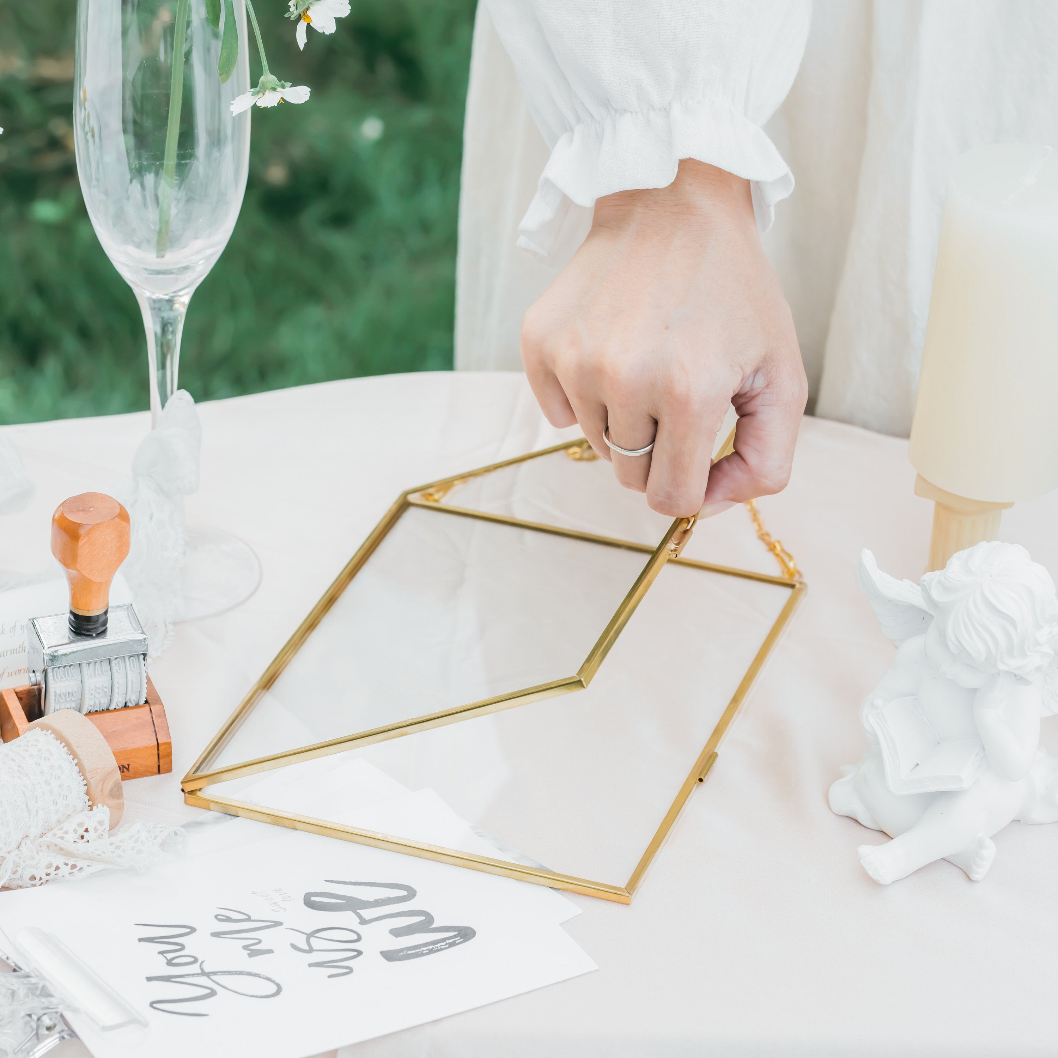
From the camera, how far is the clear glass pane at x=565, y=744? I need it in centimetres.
82.5 centimetres

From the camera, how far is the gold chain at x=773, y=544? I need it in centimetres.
99.8 centimetres

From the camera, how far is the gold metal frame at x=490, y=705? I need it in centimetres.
80.7 centimetres

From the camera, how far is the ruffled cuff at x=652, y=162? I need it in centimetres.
88.0 centimetres

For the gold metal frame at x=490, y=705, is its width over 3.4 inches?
Yes

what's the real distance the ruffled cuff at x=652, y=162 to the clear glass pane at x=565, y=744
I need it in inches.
11.3 inches

